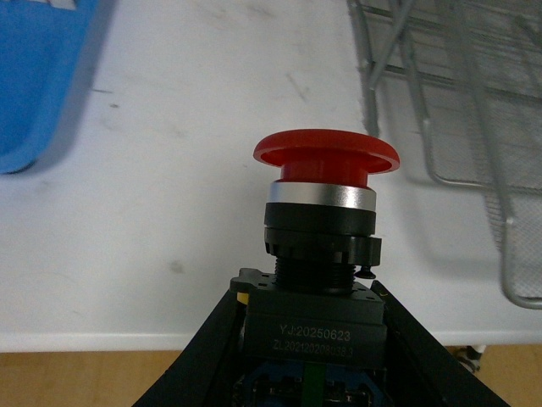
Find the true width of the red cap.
About 1.2 cm, judging by the image.
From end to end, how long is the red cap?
Around 3.6 cm, longest side.
